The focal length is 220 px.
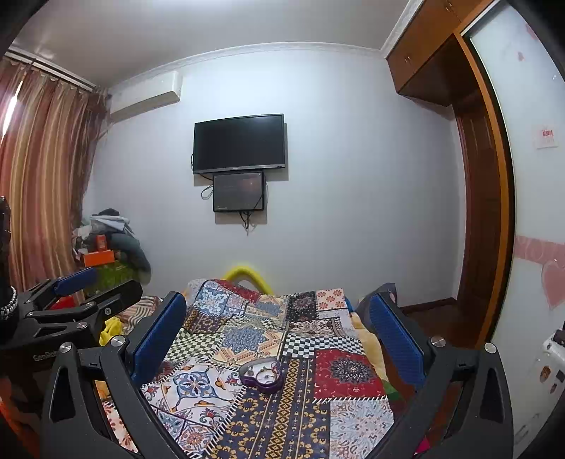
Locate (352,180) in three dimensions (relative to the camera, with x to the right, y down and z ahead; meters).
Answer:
(0.596, -0.408, 1.578)

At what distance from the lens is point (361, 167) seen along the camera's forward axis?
1561 mm

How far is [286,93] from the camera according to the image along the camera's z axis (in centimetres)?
153.2

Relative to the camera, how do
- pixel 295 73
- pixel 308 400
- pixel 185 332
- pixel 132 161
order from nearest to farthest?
1. pixel 308 400
2. pixel 185 332
3. pixel 295 73
4. pixel 132 161

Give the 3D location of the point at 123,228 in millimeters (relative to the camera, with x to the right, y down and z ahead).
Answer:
(-1340, -49, 1587)

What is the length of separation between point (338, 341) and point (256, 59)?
2.148 m

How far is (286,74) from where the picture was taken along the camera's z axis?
151.1 centimetres

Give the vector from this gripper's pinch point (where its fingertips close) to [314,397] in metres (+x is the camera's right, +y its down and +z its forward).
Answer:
(0.078, 0.296, 0.220)

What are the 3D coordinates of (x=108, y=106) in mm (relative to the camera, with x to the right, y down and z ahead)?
(-1845, -1407, 1569)

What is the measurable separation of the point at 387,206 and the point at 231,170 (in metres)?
1.260

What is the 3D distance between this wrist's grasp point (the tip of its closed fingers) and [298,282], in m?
1.615

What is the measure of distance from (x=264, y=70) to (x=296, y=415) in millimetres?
2146

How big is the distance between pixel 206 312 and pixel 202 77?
1.944 m

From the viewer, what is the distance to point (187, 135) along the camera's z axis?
1.619 meters

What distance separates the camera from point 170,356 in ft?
1.694

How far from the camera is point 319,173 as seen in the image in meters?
1.589

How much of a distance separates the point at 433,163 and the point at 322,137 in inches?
41.58

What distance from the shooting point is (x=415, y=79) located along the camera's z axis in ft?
3.742

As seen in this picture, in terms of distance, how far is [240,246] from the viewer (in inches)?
66.63

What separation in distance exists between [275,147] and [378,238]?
1066mm

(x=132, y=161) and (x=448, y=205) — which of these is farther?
(x=132, y=161)

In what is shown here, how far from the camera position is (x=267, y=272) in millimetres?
1701

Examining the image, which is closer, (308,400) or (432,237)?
(308,400)

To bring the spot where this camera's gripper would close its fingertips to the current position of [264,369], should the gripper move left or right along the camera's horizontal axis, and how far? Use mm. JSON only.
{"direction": "left", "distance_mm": 27}

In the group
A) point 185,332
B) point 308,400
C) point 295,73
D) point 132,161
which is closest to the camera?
point 308,400

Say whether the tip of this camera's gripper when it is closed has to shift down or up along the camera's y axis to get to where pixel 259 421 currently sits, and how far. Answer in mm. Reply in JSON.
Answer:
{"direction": "down", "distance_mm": 310}

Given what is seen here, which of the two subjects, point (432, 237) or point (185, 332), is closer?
point (185, 332)
